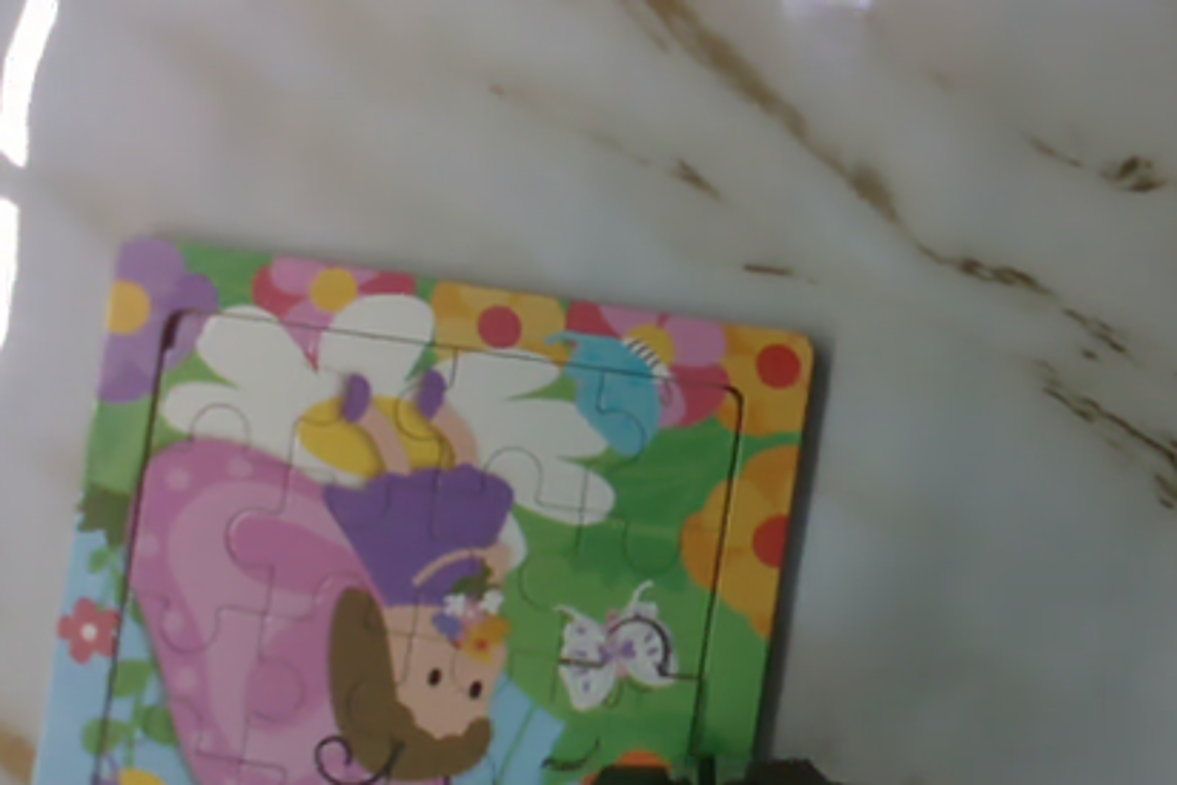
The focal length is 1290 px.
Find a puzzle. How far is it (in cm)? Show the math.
Location: (439, 502)
Endpoints: (71, 581), (759, 684)
Apparent span = sqrt((759 - 71)^2 + (684 - 581)^2) = 696 px
Actual span ≈ 14.6 cm
Depth = focal length * actual span / apparent span = 1290 * 14.6 / 696 = 27.1 cm
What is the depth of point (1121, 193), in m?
0.266
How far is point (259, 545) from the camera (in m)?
0.270
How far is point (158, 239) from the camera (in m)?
0.274
